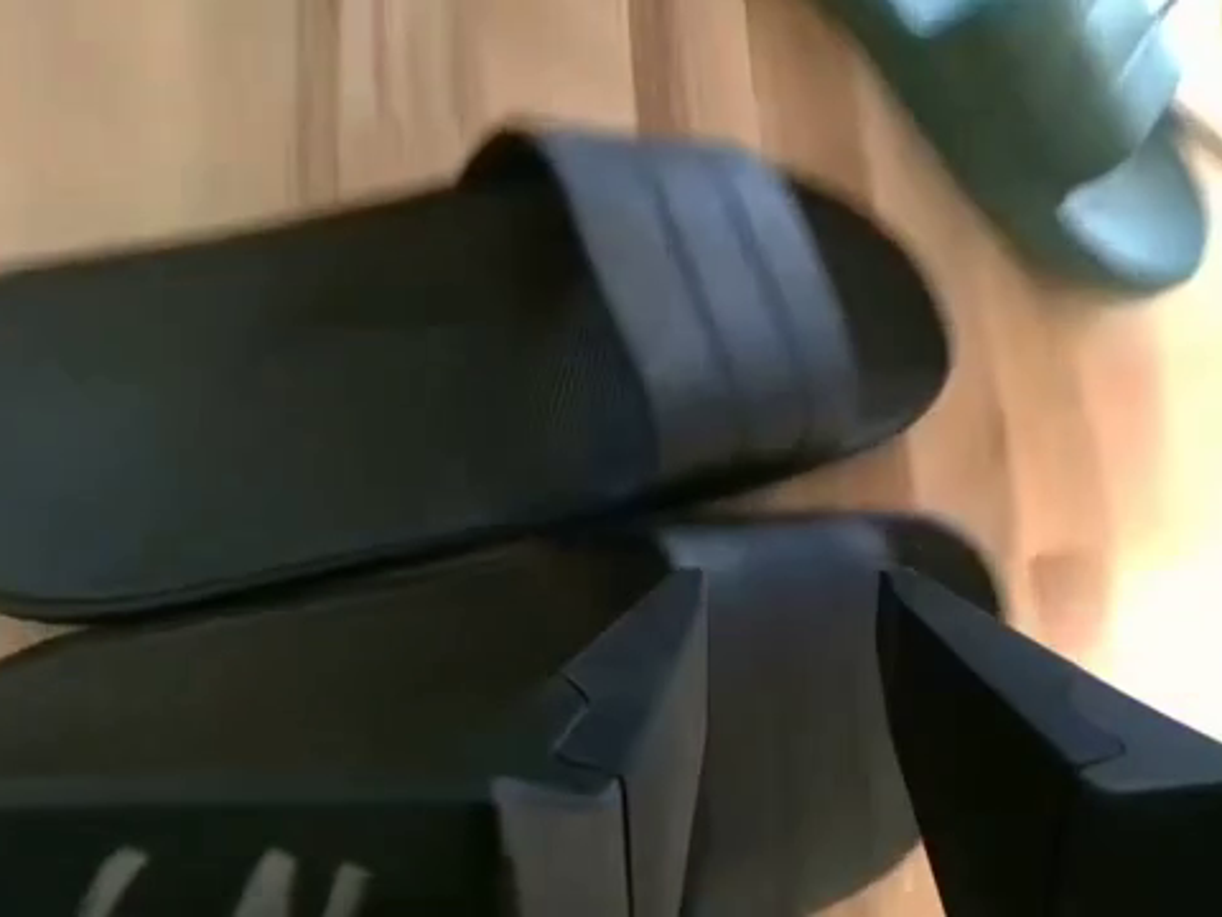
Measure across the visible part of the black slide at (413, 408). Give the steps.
Actual size: about 8.3 cm
Edges: (370, 208), (444, 551)
Size in pixels = sqrt((444 - 370)^2 + (551 - 208)^2) = 351 px
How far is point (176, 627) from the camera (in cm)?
16.1
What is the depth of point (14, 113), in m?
0.195
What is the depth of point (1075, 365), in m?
0.319
